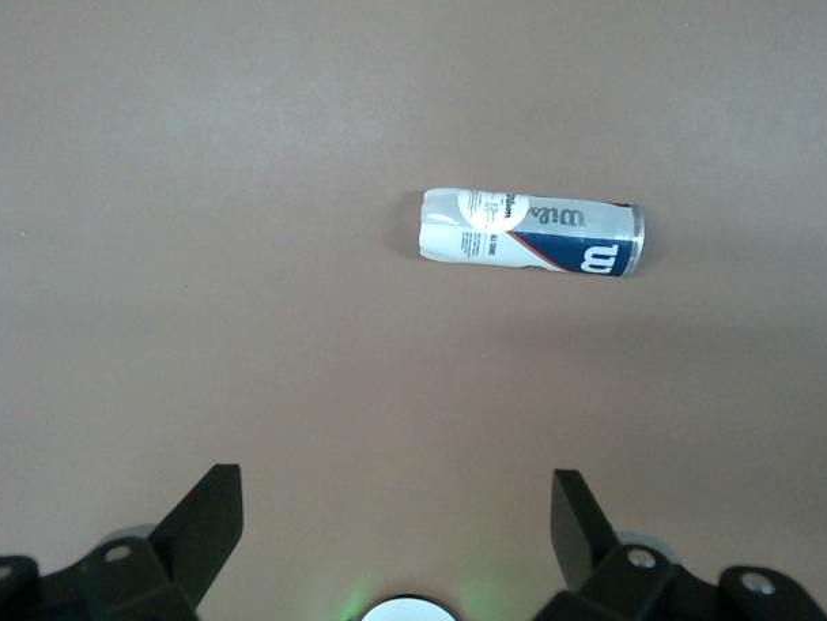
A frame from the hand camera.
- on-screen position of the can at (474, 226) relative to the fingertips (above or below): above
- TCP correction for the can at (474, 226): right by 51 mm and up by 102 mm
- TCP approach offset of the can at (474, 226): 357 mm
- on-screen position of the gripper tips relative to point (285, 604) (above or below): above
